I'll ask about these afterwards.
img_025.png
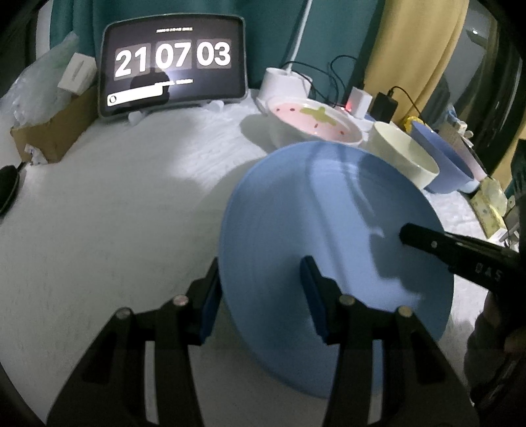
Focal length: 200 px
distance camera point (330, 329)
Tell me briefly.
Estimated at 6.4 cm.
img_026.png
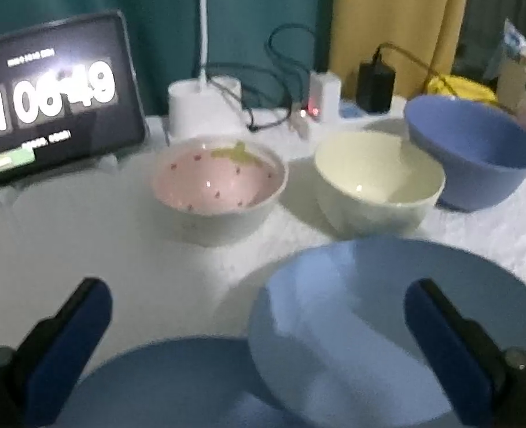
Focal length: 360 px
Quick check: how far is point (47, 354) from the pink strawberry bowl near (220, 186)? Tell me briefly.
approx 29.1 cm
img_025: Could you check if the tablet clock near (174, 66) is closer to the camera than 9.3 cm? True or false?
false
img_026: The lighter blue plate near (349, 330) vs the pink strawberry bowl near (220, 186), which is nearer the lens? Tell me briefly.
the lighter blue plate
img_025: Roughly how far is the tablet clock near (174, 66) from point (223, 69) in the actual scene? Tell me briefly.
Straight line: 8.2 cm.
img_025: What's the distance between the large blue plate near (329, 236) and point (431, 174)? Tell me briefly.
Close to 17.6 cm.
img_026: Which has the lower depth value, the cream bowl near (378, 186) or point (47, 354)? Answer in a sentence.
Point (47, 354) is closest.
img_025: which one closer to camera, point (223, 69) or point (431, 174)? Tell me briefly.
Point (431, 174), by the look of it.
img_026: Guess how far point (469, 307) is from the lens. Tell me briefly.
About 22.4 cm from the camera.
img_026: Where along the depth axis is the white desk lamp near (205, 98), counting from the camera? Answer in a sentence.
It's about 40.3 cm away.
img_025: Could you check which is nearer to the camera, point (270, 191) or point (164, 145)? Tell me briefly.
Looks like point (270, 191).
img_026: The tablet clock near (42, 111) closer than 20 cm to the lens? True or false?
false
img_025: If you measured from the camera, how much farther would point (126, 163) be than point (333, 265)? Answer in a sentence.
My estimate is 4.7 cm.
